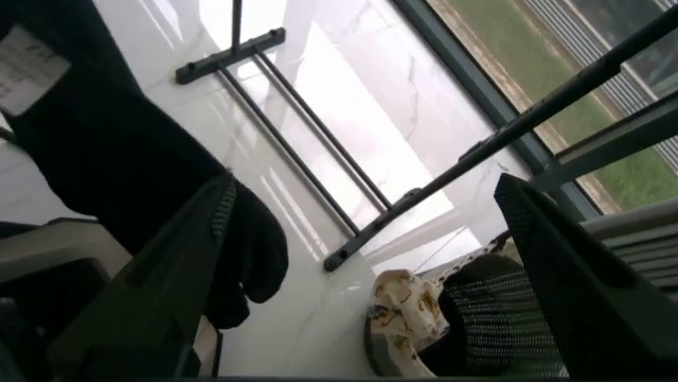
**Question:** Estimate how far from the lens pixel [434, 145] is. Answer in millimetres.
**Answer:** 1219 millimetres.

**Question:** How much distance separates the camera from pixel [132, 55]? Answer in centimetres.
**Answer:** 100.7 centimetres.

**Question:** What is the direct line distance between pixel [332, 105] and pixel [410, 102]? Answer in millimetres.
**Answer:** 304 millimetres.

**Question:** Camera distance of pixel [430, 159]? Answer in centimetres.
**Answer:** 119.4 centimetres.

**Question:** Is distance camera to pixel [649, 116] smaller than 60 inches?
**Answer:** Yep.

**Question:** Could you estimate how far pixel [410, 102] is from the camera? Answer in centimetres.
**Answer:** 125.3 centimetres.

